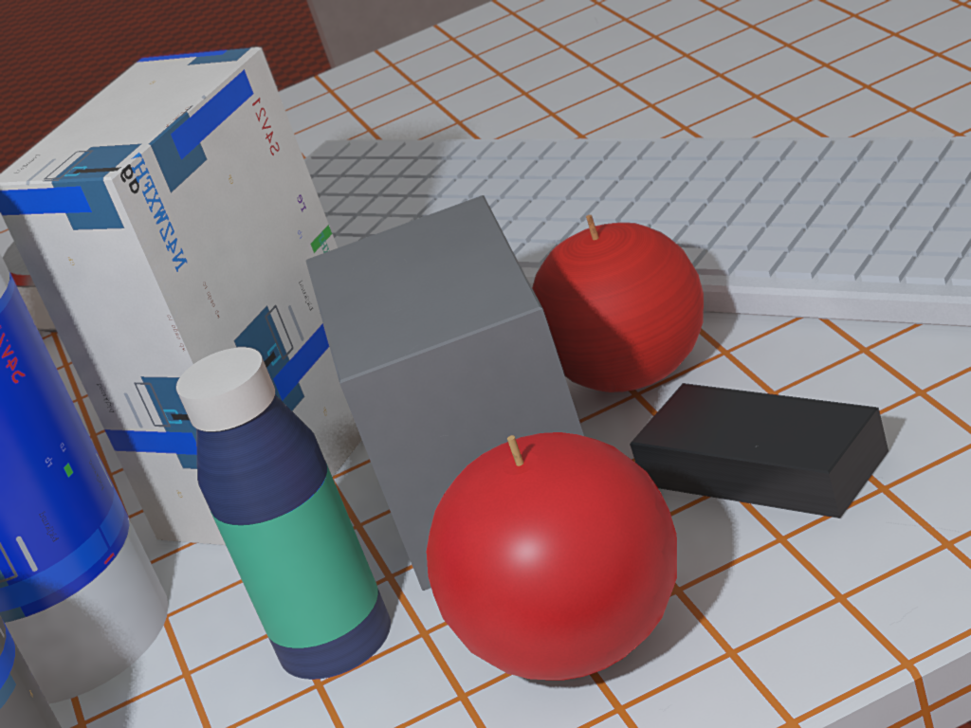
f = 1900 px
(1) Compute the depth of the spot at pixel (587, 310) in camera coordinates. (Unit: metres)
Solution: ~0.733 m
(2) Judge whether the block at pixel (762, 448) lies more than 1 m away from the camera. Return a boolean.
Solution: false
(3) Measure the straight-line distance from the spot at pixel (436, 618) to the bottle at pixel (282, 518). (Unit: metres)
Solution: ~0.078 m
